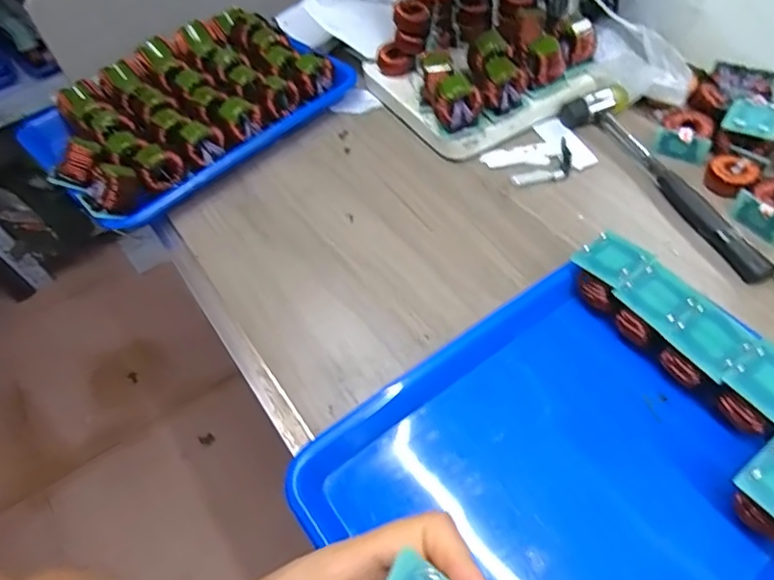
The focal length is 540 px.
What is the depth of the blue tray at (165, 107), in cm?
61.7
